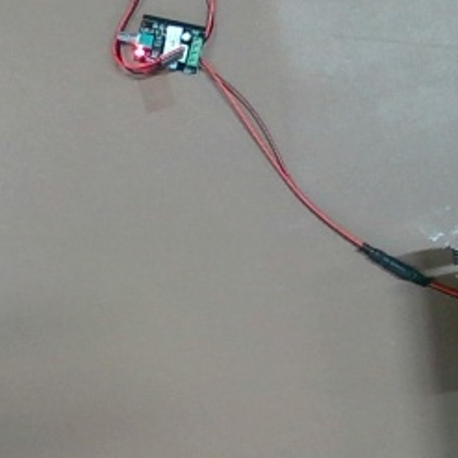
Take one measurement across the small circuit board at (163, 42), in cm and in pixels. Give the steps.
Physical size ≈ 4.9 cm
Endpoints: (137, 36), (200, 52)
Size in the image = √((200 - 137)² + (52 - 36)²) = 65 px
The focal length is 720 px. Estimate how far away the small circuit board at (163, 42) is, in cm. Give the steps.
Distance = focal length × physical size / size in the image = 720 × 4.9 / 65 = 54.3 cm
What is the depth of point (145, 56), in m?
0.545
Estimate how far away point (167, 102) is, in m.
0.558
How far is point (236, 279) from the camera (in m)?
0.576
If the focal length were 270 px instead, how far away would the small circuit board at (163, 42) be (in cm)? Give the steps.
Distance = focal length × physical size / size in the image = 270 × 4.9 / 65 = 20.4 cm
